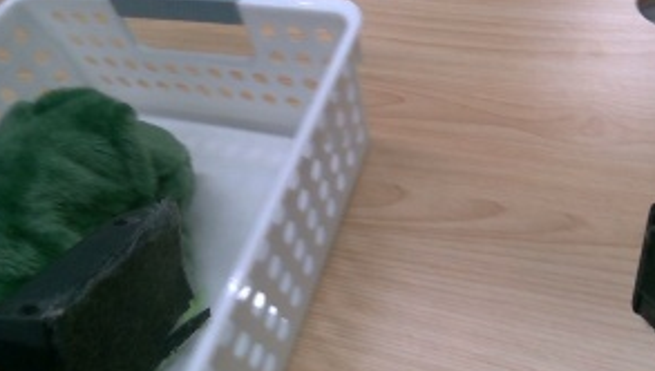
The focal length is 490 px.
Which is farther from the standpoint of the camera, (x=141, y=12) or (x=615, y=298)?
(x=141, y=12)

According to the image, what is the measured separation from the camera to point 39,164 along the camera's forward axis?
208 mm

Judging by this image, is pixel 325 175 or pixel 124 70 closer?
pixel 325 175

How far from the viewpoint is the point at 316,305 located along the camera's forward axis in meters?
0.229

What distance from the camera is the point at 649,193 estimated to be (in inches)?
8.49

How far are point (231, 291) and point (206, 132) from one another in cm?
17.5

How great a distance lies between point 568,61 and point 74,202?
264 millimetres

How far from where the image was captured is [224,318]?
151 mm

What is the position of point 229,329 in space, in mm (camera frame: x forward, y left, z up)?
(153, 30, -45)

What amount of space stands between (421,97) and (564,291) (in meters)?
0.137

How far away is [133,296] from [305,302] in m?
0.145

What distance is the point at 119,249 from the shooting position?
76mm

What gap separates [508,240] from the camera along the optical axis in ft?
0.726

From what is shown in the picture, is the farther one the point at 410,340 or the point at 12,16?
the point at 12,16

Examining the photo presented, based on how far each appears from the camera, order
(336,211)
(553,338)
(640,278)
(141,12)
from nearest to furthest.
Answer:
(640,278) < (553,338) < (336,211) < (141,12)

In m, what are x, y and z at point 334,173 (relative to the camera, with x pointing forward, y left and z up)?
(0.218, -0.004, 0.005)

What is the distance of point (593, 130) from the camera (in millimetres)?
242

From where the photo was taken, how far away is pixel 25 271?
7.78 inches

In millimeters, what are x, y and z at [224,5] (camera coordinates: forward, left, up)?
(240, 49, 87)

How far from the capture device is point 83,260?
0.073 metres

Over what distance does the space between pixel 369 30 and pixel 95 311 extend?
295 millimetres

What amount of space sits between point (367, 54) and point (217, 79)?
0.097 meters

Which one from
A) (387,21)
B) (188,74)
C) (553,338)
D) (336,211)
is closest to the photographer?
(553,338)
